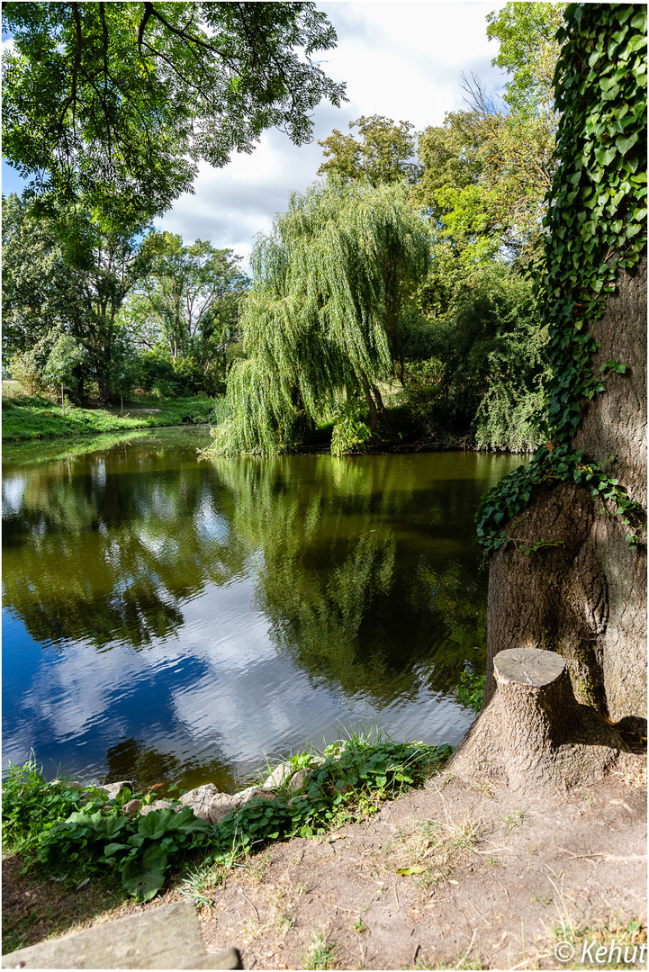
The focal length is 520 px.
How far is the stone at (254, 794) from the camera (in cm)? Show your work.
Edges: (236, 798), (272, 792)
Actual size: about 19.8 cm
Size in the image = sqrt((272 - 236)^2 + (798 - 792)^2) = 36 px
Distance from the camera = focal length * actual size / size in the image = 520 * 19.8 / 36 = 286.0 cm
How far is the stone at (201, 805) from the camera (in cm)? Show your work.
Edges: (211, 783), (211, 822)
Actual size: about 22.6 cm
Size in the image = 822 - 783 = 39 px
Distance from the camera = focal length * actual size / size in the image = 520 * 22.6 / 39 = 301.3 cm
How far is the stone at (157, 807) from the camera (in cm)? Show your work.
Edges: (139, 812), (174, 803)
Actual size: about 19.4 cm
Size in the image = sqrt((174 - 139)^2 + (812 - 803)^2) = 36 px
Distance from the camera = focal length * actual size / size in the image = 520 * 19.4 / 36 = 280.2 cm
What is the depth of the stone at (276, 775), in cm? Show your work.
Edges: (290, 762), (264, 790)
Actual size: about 21.7 cm
Size in the image = sqrt((290 - 264)^2 + (790 - 762)^2) = 38 px
Distance from the camera = focal length * actual size / size in the image = 520 * 21.7 / 38 = 296.9 cm
